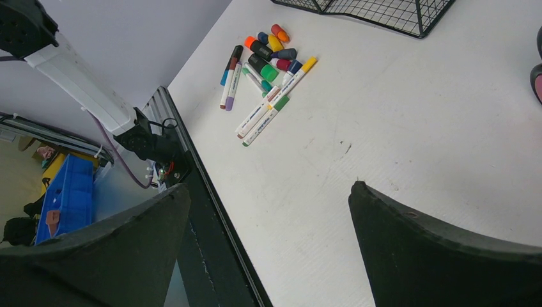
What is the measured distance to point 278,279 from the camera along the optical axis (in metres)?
0.40

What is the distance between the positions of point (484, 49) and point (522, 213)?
7.80 inches

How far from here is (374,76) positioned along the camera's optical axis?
1.354 ft

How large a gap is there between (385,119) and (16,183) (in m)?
3.40

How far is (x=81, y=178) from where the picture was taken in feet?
3.05

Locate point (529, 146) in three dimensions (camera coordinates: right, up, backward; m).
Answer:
(0.260, 0.010, -0.276)

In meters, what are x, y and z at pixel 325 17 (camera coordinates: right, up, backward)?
(0.101, 0.262, -0.520)

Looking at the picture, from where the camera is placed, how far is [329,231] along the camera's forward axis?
0.38 metres

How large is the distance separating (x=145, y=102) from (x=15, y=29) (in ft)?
1.70

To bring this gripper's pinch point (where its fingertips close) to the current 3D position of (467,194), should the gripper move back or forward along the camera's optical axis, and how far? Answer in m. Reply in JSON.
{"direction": "forward", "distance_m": 0.144}

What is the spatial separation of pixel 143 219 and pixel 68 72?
0.50 metres

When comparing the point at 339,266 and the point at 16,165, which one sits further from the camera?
the point at 16,165

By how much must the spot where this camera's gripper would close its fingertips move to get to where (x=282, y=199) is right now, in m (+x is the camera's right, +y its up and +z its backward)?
(0.018, -0.052, -0.292)

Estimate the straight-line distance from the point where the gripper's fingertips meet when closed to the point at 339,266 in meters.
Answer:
0.25

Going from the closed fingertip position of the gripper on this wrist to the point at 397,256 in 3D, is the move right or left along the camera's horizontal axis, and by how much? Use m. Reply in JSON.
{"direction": "right", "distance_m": 0.045}

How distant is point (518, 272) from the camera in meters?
0.05

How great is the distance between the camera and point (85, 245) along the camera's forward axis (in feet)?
0.23

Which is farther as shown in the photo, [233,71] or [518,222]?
[233,71]

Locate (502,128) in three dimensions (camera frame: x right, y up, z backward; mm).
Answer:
(248, 29, -294)

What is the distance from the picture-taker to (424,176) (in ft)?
1.07

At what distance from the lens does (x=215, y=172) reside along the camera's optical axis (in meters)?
0.56

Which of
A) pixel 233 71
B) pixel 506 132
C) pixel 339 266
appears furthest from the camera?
pixel 233 71

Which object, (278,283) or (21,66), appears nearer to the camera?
(278,283)

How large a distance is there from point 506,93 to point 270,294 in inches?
15.29

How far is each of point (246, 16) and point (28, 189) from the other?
3.06 m

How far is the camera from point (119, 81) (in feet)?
2.72

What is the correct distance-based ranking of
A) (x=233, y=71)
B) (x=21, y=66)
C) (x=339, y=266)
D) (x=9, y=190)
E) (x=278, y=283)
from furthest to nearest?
(x=9, y=190) > (x=21, y=66) > (x=233, y=71) > (x=278, y=283) > (x=339, y=266)
